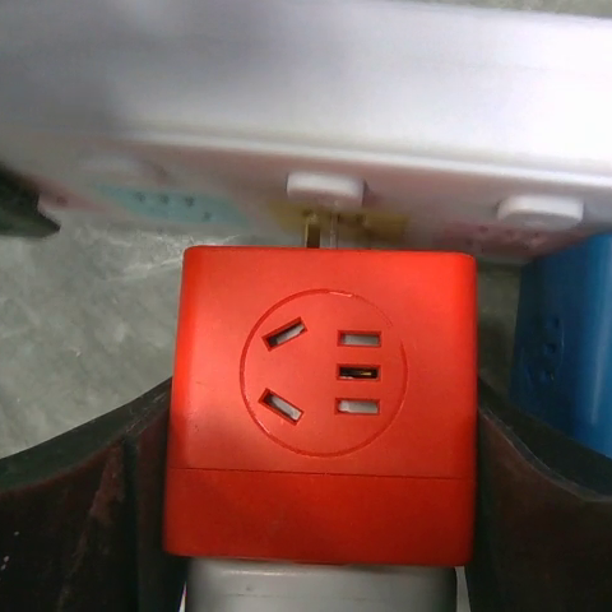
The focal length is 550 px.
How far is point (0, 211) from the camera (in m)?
0.12
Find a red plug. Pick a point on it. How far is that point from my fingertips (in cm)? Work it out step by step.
Where the fingertips would meet: pixel (329, 373), depth ≈ 14.9 cm
Red plug: pixel (323, 427), depth ≈ 10.3 cm
Ahead = object depth - fingertip depth = 10.3 - 14.9 = -4.6 cm
Right of the fingertips ≈ 0.1 cm
Down from the fingertips ≈ 0.4 cm
Total distance = √(ahead² + right² + down²) = √((-4.6)² + 0.1² + 0.4²) = 4.6 cm
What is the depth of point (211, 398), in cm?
10.4
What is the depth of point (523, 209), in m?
0.10
